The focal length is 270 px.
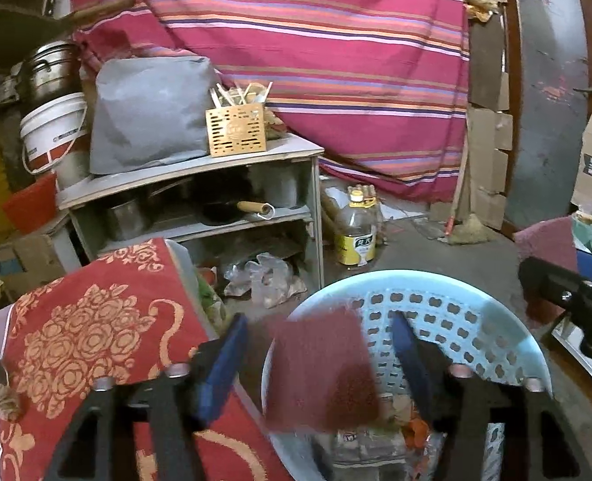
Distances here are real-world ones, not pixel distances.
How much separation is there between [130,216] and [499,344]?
92.9 centimetres

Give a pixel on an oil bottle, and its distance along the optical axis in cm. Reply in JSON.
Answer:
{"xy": [356, 234], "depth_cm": 104.0}

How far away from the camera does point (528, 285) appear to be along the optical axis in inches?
4.12

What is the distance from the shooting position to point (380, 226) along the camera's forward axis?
1.256 m

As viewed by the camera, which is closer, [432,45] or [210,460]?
[210,460]

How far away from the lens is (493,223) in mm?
1293

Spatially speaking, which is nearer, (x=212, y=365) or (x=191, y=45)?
(x=212, y=365)

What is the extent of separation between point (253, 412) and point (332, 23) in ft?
3.962

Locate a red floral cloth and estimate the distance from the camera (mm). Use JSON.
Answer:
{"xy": [98, 344], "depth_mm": 230}

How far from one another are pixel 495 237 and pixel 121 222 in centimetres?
177.5

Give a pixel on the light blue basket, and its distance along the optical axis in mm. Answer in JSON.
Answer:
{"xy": [486, 317], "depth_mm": 229}

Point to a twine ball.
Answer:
(4, 403)

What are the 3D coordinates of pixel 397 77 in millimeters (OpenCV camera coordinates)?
(423, -716, 970)

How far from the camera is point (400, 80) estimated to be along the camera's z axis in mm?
980

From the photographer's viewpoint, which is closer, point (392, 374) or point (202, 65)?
point (392, 374)

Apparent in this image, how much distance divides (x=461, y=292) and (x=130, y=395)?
298 millimetres

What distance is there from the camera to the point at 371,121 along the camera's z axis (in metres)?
1.045

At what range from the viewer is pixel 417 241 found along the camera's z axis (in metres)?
1.300

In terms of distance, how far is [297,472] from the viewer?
116 millimetres

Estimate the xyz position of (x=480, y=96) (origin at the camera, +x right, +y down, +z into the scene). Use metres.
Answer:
(1.019, -0.834, 1.111)

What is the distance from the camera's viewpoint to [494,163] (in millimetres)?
1194
